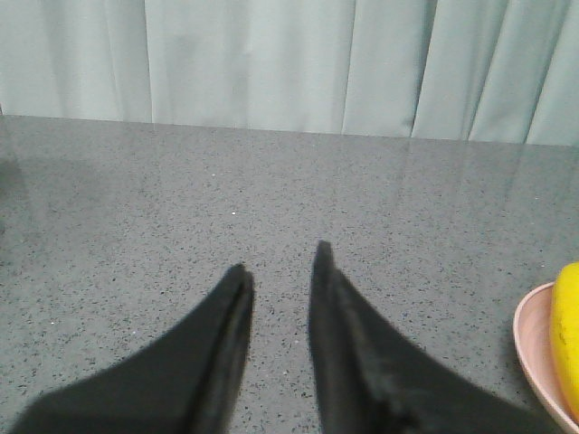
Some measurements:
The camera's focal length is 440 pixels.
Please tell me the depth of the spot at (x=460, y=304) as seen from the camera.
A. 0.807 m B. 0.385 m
B

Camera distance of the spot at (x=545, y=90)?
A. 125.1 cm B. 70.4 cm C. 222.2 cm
B

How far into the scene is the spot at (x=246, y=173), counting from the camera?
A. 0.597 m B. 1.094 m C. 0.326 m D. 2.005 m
A

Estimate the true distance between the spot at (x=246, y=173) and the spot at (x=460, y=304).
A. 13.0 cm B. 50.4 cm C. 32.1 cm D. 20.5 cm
C

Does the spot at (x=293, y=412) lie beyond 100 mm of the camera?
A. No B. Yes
B

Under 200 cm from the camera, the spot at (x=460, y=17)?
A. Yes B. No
A

